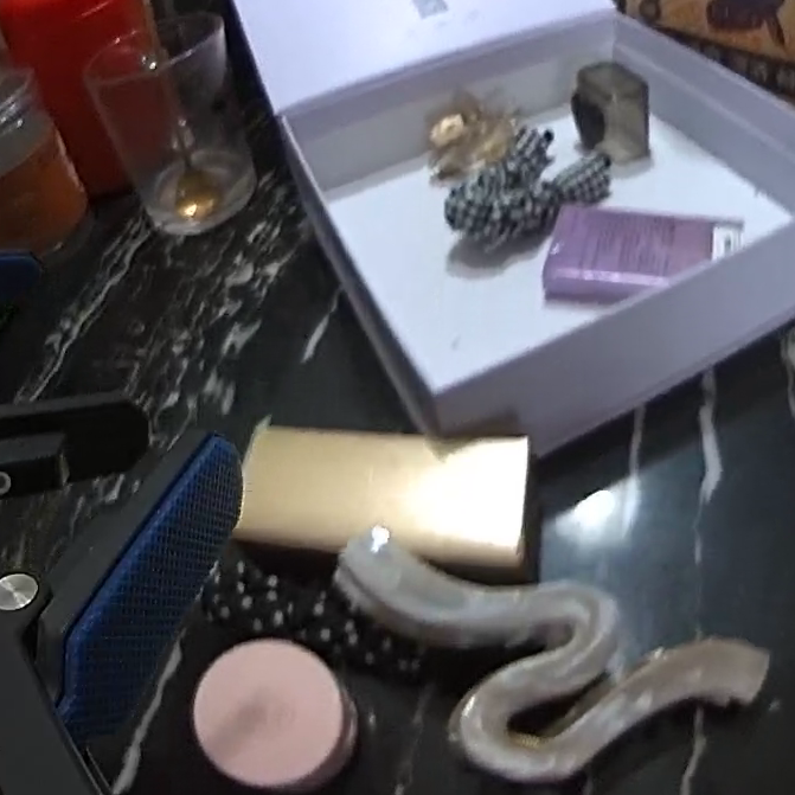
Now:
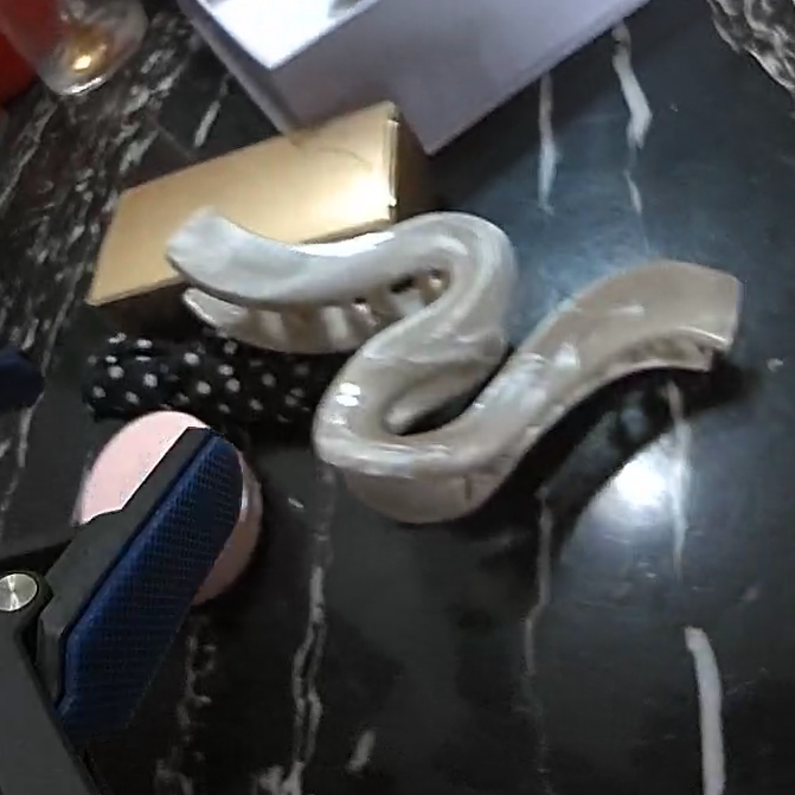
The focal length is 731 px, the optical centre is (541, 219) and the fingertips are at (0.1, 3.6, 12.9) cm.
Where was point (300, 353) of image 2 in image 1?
[426, 642]
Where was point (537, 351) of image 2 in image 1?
[624, 692]
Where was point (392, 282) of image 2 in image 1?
[527, 627]
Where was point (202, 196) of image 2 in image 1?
[345, 469]
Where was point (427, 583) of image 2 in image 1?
out of view
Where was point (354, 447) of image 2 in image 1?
[489, 750]
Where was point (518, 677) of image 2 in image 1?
out of view
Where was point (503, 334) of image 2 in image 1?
[600, 676]
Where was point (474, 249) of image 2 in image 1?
[594, 617]
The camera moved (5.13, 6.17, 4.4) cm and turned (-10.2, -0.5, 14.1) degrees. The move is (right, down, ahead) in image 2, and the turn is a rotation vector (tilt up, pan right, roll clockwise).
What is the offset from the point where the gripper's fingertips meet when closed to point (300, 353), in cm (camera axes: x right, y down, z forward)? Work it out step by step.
Same point in image 1: (426, 642)
Lens distortion: large, but it mostly cancels out here
Corrected for the turn = (426, 642) rotated by (10.2, 0.5, -14.1) degrees = (524, 497)
Shift in x = 524 - 300 = 224 px
Pixels from centre = 524 - 541 = -17 px
Depth = (focal length · move right - pixels from centre · move ahead) / shift = (731 · 5.13 - (-17) · 4.4) / 224 = (3750.03 - (-74.8)) / 224 = 3824.83 / 224 = 17.1 cm
Right of the camera ≈ -5.9 cm
Down from the camera ≈ 3.3 cm
From the fingertips = (right, down, depth) - fingertips = (-5.9, 3.3, 17.1) - (0.1, 3.6, 12.9) = (-6.0, -0.3, 4.2) cm
Between the fingers? no
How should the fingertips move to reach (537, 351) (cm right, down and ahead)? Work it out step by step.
Same point in image 1: (624, 692)
Lens distortion: too large to triangulate
Estimated depth ≈ 14.1 cm
Right of the camera = (x - centre x) · depth / focal length = (537 - 541) · 14.1 / 731 = -0.1 cm
Down from the camera = (y - centre y) · depth / focal length = (351 - 219) · 14.1 / 731 = 2.5 cm
From the fingertips = (right, down, depth) - fingertips = (-0.1, 2.5, 14.1) - (0.1, 3.6, 12.9) = (-0.2, -1.1, 1.2) cm
Between the fingers? maybe
